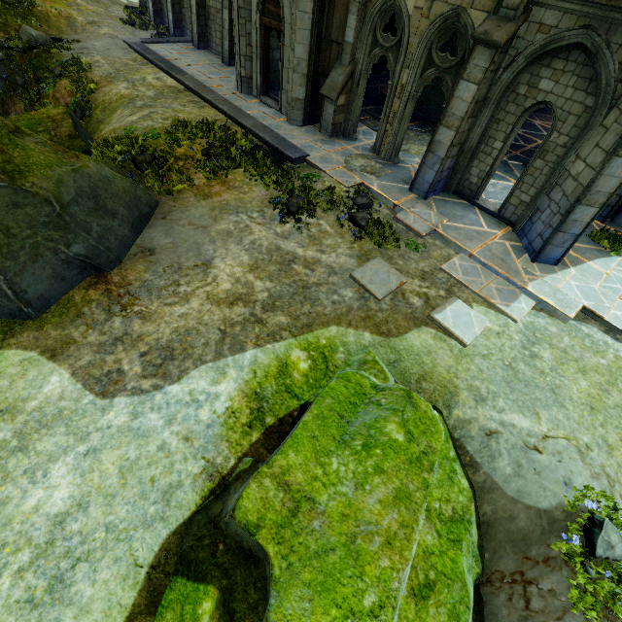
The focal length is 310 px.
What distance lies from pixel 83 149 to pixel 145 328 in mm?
7610

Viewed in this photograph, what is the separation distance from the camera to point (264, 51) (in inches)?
504

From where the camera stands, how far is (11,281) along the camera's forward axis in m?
5.64

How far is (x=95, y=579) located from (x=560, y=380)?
330 inches

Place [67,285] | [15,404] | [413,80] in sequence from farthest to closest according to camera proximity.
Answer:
[413,80], [67,285], [15,404]

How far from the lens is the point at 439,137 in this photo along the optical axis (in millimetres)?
8938

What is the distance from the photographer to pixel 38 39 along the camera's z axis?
1432 centimetres

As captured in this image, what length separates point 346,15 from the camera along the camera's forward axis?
1031 cm

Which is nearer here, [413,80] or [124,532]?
[124,532]

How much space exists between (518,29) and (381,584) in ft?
35.8

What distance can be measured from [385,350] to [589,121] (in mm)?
7220

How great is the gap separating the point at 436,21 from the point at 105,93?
1365 centimetres

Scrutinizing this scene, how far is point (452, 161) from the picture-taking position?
9477 millimetres

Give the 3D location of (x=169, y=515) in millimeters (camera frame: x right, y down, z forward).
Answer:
(-1995, 2886, 4387)

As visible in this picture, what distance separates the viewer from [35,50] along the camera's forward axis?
48.3 feet

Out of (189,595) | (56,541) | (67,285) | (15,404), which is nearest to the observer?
(189,595)

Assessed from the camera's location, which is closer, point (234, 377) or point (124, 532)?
point (124, 532)

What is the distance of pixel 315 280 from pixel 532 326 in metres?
5.16

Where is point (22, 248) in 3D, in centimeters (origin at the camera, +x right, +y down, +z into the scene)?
(-531, -116, 573)

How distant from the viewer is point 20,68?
1442 cm

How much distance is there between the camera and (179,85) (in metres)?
14.6

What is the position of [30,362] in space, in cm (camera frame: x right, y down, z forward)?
(-497, 92, 551)
